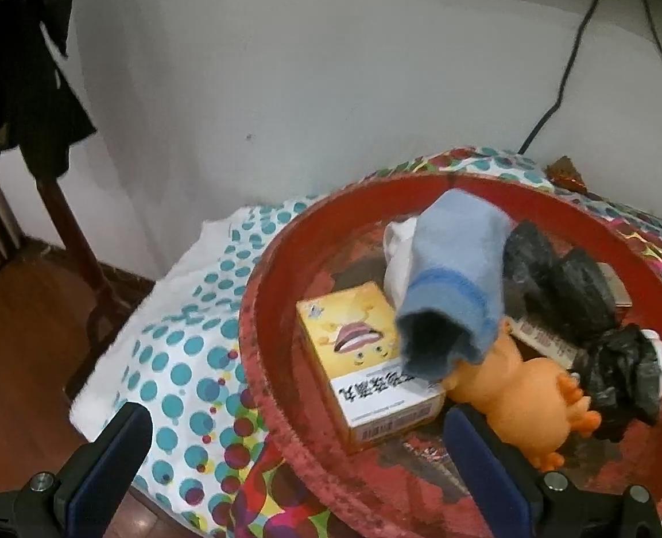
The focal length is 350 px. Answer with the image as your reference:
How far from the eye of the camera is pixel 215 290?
0.496 meters

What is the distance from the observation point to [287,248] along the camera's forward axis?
254mm

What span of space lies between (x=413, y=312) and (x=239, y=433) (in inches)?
9.98

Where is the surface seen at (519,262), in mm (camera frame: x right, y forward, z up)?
(110, 185, 6)

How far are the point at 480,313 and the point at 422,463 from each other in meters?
0.085

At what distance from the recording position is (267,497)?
144 mm

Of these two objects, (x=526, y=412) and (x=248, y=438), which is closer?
(x=526, y=412)

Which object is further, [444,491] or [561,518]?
[444,491]

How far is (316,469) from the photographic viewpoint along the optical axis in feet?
0.393

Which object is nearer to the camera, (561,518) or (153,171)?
(561,518)

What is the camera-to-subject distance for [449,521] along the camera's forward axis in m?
0.128

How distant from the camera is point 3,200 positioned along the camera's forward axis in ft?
4.973

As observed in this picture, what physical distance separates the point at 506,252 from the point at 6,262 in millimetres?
2608

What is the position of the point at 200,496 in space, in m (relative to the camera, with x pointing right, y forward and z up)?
(-0.118, 0.263, -0.211)

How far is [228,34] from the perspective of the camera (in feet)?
1.577

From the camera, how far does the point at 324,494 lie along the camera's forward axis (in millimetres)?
112

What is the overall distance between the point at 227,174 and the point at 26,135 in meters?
0.435
